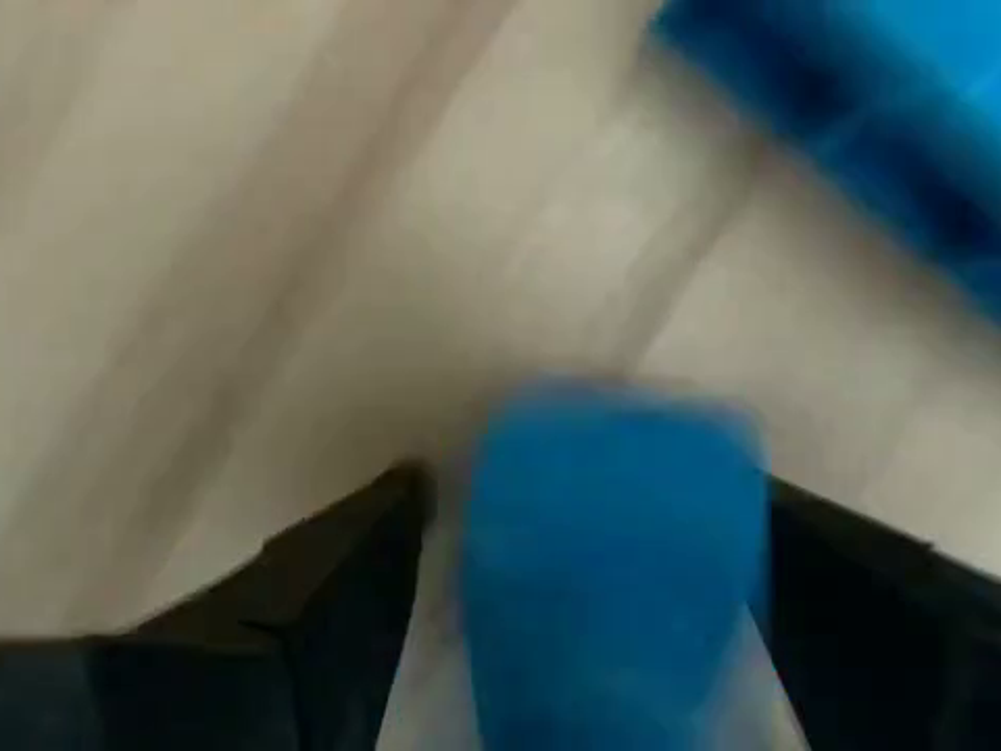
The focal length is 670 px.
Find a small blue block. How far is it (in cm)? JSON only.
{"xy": [609, 547], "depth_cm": 8.9}
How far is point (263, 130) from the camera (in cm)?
10.3
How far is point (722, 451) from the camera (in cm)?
9.1
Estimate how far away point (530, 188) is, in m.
0.107
